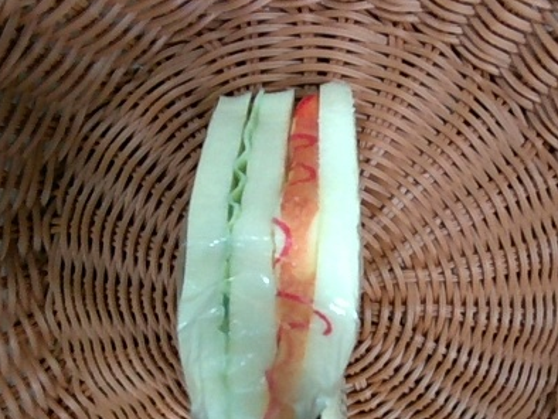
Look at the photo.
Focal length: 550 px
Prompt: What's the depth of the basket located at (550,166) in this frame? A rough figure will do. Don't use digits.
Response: Twenty centimetres.

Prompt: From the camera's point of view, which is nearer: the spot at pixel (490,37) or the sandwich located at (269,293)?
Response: The sandwich located at (269,293).

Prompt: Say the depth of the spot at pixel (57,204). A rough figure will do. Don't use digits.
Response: Twenty-three centimetres.

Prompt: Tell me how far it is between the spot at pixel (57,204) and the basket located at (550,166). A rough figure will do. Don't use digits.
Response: Twenty centimetres.

